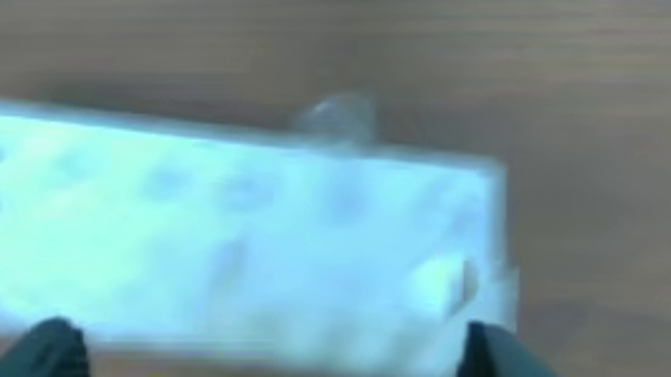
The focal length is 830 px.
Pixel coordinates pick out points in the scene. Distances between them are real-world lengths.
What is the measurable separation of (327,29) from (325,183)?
0.496 ft

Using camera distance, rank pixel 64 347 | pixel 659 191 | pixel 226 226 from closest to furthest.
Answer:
pixel 64 347
pixel 226 226
pixel 659 191

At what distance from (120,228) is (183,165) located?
1.09 inches

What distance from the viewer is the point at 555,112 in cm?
38.0

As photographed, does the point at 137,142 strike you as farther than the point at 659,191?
No

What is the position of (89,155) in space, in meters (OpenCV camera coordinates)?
(-0.078, -0.010, 0.258)

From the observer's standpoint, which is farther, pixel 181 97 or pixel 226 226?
pixel 181 97

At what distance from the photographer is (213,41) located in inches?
15.13

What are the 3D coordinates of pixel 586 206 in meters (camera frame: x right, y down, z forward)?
(0.105, 0.007, 0.362)

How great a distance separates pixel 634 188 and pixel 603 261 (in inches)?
1.48

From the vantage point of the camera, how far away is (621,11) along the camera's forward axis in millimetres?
404

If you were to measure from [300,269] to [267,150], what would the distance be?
0.128ft

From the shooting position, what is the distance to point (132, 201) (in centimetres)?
25.5

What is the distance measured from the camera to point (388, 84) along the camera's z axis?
1.249 ft

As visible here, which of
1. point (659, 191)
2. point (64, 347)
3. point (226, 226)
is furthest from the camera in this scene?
point (659, 191)

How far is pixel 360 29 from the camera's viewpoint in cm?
39.3

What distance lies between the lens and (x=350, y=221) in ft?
0.842

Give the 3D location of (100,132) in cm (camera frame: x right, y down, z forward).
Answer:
(-7.6, -1.8, 26.1)

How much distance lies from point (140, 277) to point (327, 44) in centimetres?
17.0

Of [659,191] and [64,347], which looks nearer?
[64,347]

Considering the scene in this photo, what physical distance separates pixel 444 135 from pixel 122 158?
0.162 m

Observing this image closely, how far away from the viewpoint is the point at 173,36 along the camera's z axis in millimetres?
384

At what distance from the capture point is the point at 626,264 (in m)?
0.353
